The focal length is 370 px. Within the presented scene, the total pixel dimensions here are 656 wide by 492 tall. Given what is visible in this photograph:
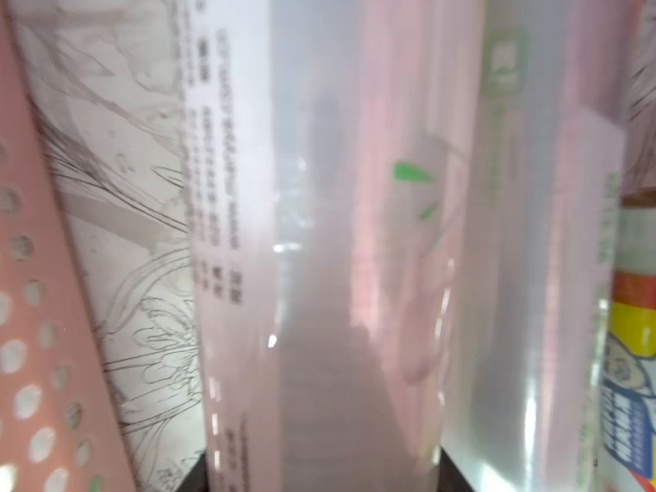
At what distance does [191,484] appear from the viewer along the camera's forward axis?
0.076 meters

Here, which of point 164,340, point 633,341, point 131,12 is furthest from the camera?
point 164,340

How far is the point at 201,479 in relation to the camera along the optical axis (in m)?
0.077

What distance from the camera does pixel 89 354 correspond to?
0.143 m

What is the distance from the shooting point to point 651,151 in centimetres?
12.5

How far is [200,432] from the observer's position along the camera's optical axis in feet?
0.505

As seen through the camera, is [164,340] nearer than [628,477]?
No

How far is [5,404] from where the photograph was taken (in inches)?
4.14

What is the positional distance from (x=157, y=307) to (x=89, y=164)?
2.21 inches

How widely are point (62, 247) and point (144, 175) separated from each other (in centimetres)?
4.1

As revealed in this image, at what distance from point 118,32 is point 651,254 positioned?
17.5 centimetres

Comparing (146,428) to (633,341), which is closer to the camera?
(633,341)

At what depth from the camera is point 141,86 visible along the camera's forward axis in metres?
0.130

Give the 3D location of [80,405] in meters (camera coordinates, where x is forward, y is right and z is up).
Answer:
(0.134, -0.093, -0.056)

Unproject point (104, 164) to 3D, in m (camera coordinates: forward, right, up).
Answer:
(0.136, -0.084, 0.028)

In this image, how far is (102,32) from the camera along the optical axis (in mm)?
128

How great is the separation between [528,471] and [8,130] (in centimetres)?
18.7
